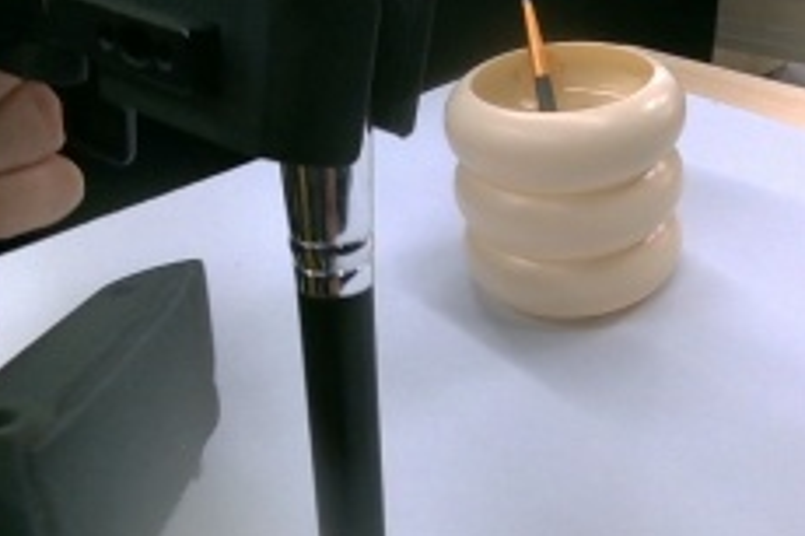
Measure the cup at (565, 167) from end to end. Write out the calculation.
Actual size: about 12.8 cm
Endpoints: (565, 43), (565, 317)
Apparent size = 317 - 43 = 274 px
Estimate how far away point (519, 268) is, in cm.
33.0
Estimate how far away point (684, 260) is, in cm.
36.5
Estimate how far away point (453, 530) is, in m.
0.255
